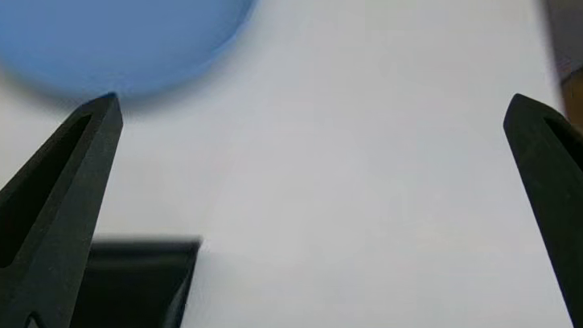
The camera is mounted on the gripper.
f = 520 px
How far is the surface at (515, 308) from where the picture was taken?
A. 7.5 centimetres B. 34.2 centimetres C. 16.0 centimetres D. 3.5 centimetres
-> B.
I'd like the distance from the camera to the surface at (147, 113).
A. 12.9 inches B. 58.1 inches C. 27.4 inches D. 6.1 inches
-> A.
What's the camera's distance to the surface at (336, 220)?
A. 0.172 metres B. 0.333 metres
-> B.
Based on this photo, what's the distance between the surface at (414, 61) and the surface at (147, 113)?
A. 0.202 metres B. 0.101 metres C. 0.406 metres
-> A.
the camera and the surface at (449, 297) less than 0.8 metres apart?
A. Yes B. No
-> A.
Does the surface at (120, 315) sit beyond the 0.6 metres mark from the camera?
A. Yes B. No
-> B.
